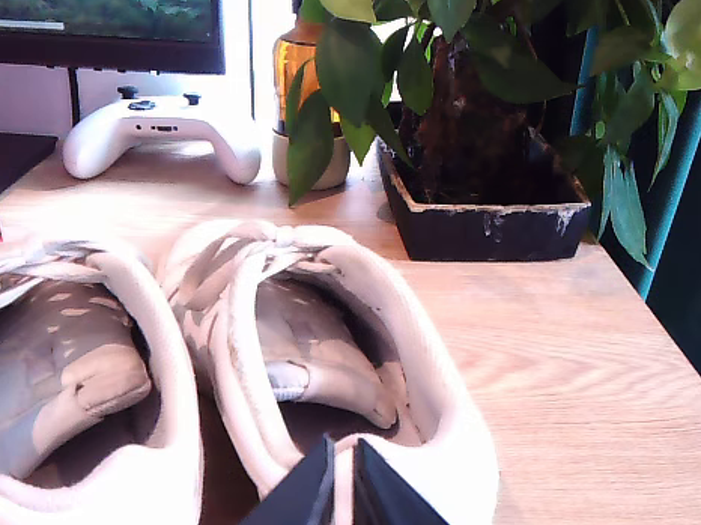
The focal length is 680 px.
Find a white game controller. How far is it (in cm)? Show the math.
Position in the image: (160, 134)
Edge pixels: (70, 132), (258, 137)
Size in pixels = √((258 − 70)² + (137 − 132)²) = 188 px
True size ≈ 14.9 cm
Depth = focal length × true size ÷ size in pixels = 680 × 14.9 ÷ 188 = 53.9 cm
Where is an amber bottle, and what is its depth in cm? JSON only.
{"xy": [300, 63], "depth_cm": 48.7}
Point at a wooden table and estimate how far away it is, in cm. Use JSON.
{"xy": [623, 403], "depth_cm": 33.9}
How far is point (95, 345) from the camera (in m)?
0.26
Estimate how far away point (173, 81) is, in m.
0.57
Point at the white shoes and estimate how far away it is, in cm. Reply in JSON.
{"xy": [322, 358], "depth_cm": 27.1}
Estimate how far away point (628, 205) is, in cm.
47.7
